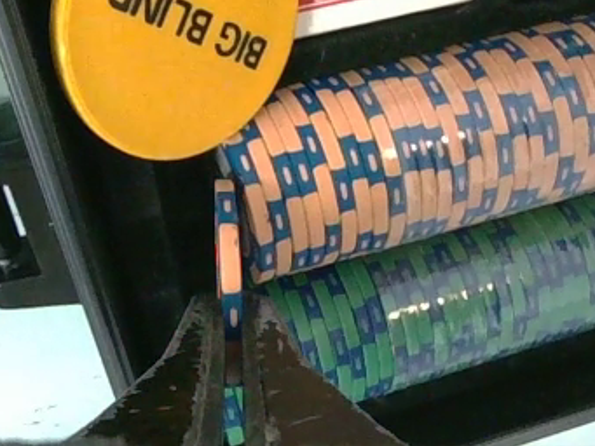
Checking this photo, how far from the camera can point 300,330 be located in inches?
6.62

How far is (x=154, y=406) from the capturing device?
8.6cm

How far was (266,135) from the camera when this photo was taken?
0.470 ft

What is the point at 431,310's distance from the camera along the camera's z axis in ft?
0.576

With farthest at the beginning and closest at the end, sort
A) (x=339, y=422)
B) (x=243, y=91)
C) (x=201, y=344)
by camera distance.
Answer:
(x=243, y=91) > (x=201, y=344) > (x=339, y=422)

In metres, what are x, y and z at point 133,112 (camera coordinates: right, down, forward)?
(-0.027, -0.018, 0.123)

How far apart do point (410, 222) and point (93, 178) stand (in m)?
0.064

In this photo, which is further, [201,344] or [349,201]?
[349,201]

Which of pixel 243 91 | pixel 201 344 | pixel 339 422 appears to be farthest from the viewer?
pixel 243 91

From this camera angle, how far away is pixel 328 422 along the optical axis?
8.3cm

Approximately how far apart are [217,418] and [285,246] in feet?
0.211

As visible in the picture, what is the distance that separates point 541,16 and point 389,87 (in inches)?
1.57

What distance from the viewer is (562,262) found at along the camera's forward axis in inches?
7.16

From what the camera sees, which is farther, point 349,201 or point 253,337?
point 349,201

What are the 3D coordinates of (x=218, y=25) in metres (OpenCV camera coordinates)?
(-0.014, -0.034, 0.127)

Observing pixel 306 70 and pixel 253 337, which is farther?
pixel 306 70

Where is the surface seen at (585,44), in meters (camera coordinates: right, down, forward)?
(0.058, -0.037, 0.158)

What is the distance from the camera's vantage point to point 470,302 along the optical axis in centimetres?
17.8

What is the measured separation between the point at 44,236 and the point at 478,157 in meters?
0.084

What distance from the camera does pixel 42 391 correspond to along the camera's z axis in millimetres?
209

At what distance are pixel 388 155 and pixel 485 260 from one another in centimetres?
4.7

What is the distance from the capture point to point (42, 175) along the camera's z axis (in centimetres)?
11.8
